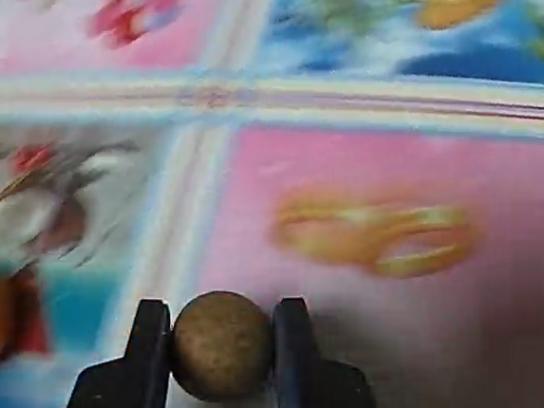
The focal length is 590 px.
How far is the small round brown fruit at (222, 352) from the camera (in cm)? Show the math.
True size ≈ 2.3 cm
Edges: (222, 291), (222, 401)
Size in the image = 401 − 291 = 110 px
Distance from the camera = focal length × true size / size in the image = 590 × 2.3 / 110 = 12.3 cm
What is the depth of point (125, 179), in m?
0.18
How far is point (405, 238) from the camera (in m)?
0.14
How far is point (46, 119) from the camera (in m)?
0.20
